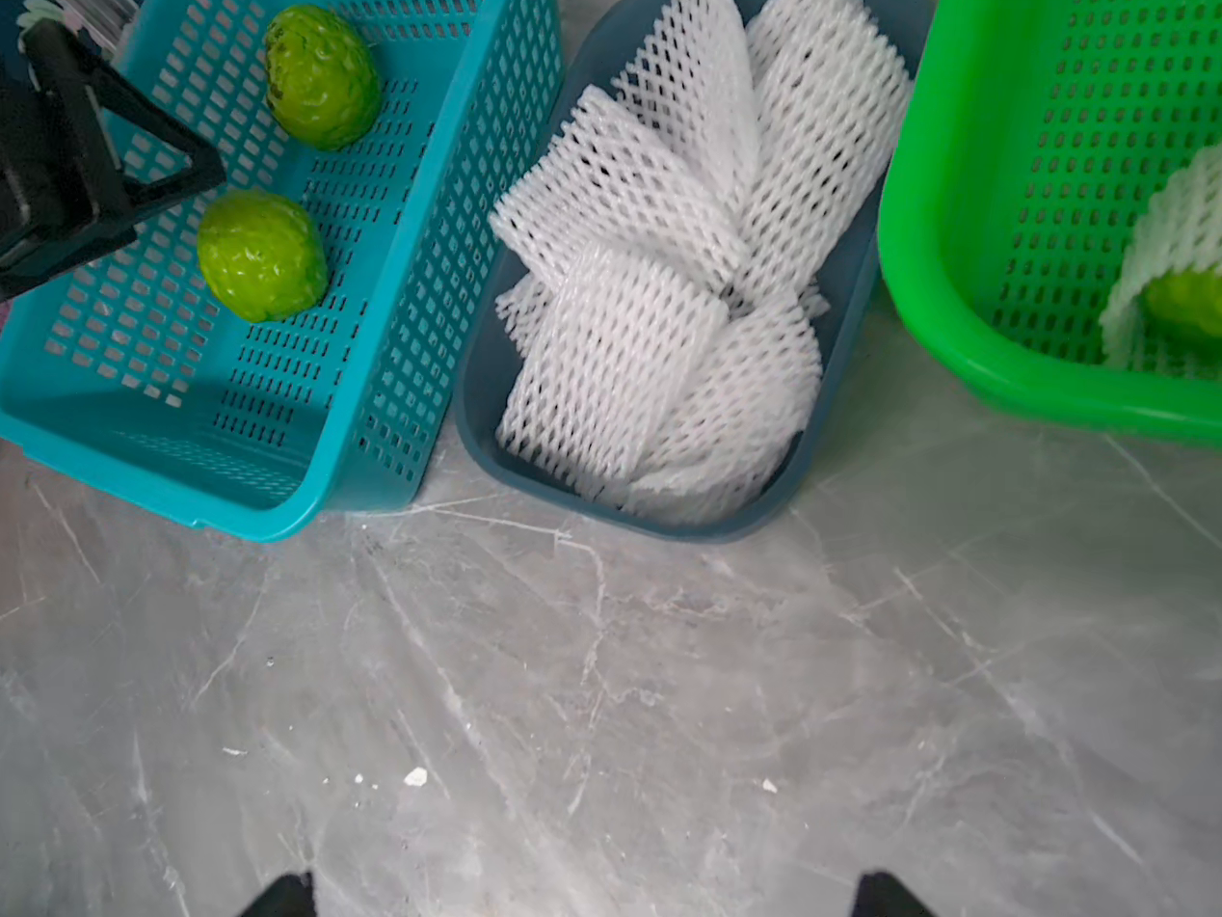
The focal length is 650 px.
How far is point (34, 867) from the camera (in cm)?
42.8
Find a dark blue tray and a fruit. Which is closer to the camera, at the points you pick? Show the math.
Dark blue tray: pixel (635, 19), depth ≈ 31.0 cm
Fruit: pixel (320, 64), depth ≈ 39.9 cm
Comparison: 31.0 < 39.9
Answer: dark blue tray
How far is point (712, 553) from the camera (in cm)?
31.0
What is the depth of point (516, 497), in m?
0.353
